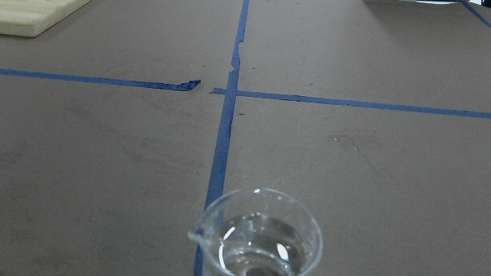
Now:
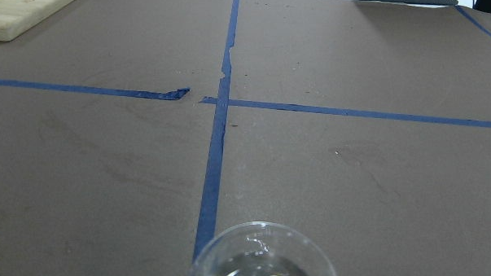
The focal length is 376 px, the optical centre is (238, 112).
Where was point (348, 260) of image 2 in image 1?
[340, 231]
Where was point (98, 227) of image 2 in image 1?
[117, 199]
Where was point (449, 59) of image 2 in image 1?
[451, 54]
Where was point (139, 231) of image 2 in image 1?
[154, 203]
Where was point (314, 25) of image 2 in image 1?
[321, 22]
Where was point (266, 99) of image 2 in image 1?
[272, 91]
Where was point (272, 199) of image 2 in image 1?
[273, 178]
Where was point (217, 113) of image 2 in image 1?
[226, 103]
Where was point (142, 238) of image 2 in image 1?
[157, 209]
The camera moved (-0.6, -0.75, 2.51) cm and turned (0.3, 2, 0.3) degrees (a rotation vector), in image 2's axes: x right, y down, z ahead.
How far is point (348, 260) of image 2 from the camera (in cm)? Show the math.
Match in image 1: (340, 231)
Lens distortion: small
Corrected for the turn = (340, 231) rotated by (-0.3, -2, -0.3) degrees = (327, 232)
Parallax in y = 232 − 260 = -28 px
Pixels from centre = 232 − 112 = 120 px
Depth = (focal length × move down − pixels from centre × move ahead) / parallax = (376 × (-0.75) − 120 × 2.51) / (-28) = (-282 − 301.2) / (-28) = -583.2 / (-28) = 20.8 cm
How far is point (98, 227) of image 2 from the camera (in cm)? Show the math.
Match in image 1: (117, 199)
Lens distortion: small
Corrected for the turn = (117, 199) rotated by (-0.3, -2, -0.3) degrees = (103, 203)
Parallax in y = 203 − 227 = -24 px
Pixels from centre = 203 − 112 = 91 px
Depth = (focal length × move down − pixels from centre × move ahead) / parallax = (376 × (-0.75) − 91 × 2.51) / (-24) = (-282 − 228.41) / (-24) = -510.41 / (-24) = 21.3 cm
